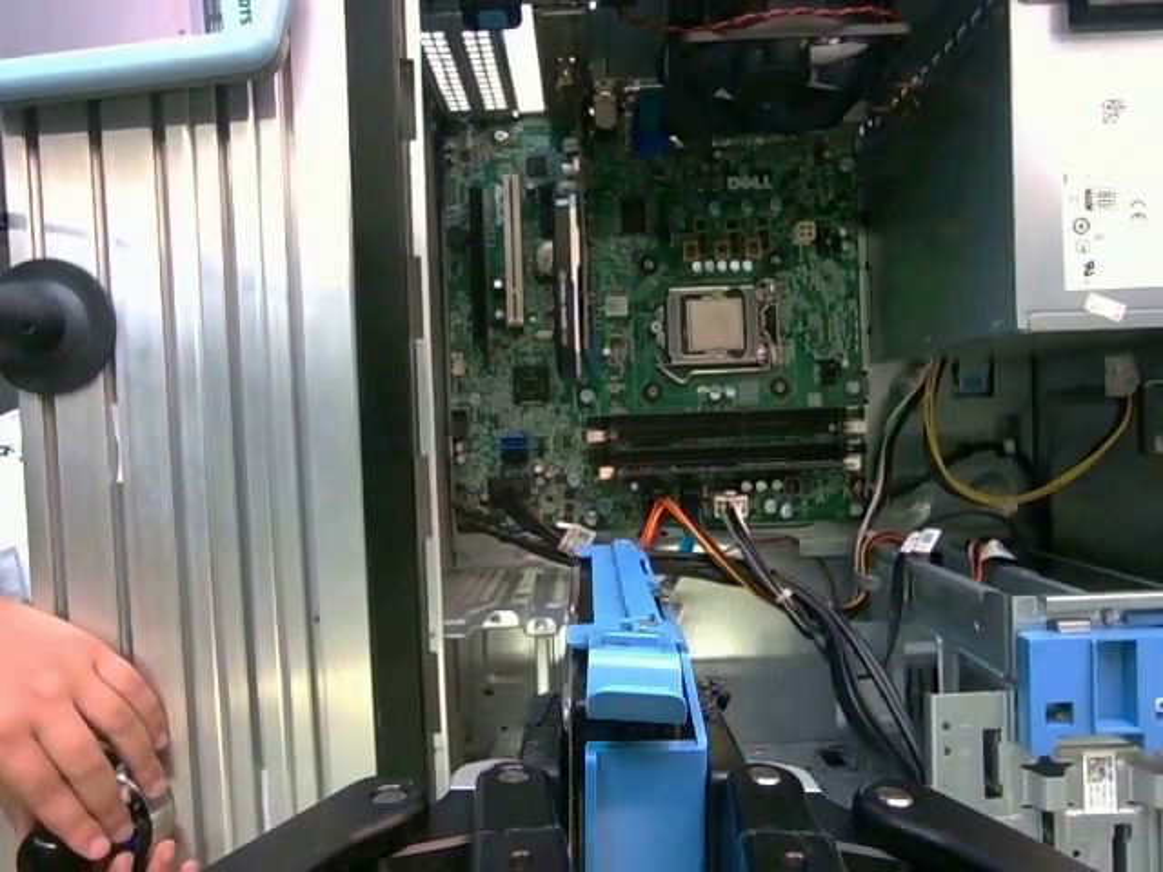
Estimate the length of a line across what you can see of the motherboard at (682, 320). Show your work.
Actual size ≈ 24.1 cm
Opposite edges: (449, 327), (859, 316)
Apparent size = sqrt((859 - 449)^2 + (327 - 316)^2) = 410 px
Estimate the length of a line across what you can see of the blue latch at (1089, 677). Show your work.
Actual size ≈ 4.0 cm
Opposite edges: (1088, 630), (1091, 734)
Apparent size = sqrt((1091 - 1088)^2 + (734 - 630)^2) = 104 px
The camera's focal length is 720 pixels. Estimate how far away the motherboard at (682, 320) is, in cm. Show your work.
Distance from the camera = focal length * actual size / apparent size = 720 * 24.1 / 410 = 42.3 cm
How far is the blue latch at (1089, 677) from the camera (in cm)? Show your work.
Distance from the camera = focal length * actual size / apparent size = 720 * 4.0 / 104 = 27.7 cm
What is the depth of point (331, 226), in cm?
43.8
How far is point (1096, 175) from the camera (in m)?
0.280
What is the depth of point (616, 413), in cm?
42.2
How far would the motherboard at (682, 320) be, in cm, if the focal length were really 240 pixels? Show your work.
Distance from the camera = focal length * actual size / apparent size = 240 * 24.1 / 410 = 14.1 cm
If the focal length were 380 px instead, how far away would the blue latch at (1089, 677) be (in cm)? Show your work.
Distance from the camera = focal length * actual size / apparent size = 380 * 4.0 / 104 = 14.6 cm
